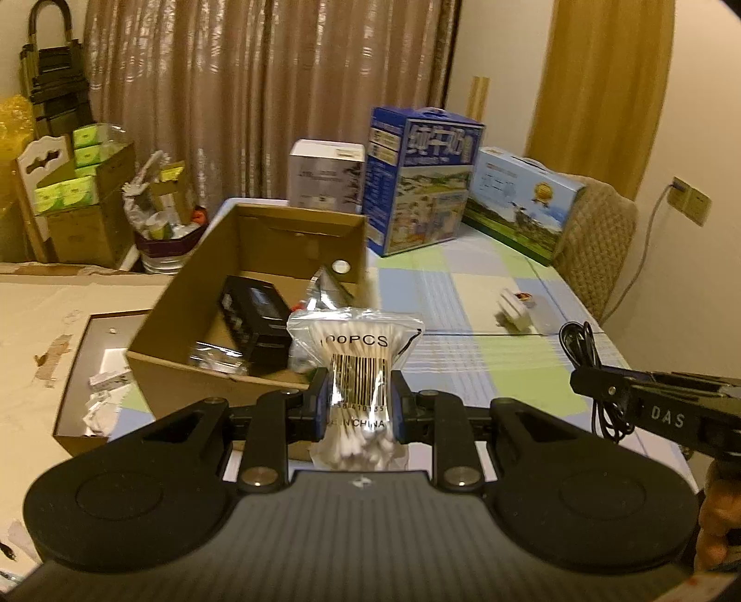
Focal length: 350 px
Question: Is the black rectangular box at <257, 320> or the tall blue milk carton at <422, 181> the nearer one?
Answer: the black rectangular box

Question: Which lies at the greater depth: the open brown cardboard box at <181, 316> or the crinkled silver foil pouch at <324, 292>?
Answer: the crinkled silver foil pouch

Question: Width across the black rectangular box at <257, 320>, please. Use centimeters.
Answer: approximately 9 centimeters

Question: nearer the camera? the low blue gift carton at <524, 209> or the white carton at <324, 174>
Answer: the white carton

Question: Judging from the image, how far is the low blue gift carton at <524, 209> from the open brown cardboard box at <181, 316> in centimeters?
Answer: approximately 74 centimeters

